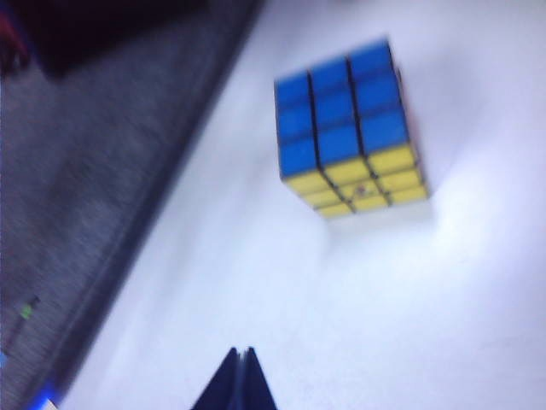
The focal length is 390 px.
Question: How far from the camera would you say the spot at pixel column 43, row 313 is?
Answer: 26.2 cm

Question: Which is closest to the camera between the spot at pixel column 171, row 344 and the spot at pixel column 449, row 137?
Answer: the spot at pixel column 449, row 137

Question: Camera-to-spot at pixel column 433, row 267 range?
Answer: 18.3 cm

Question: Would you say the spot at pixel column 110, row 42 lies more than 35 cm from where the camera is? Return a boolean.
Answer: false

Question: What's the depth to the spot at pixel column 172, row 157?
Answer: 27.9 cm

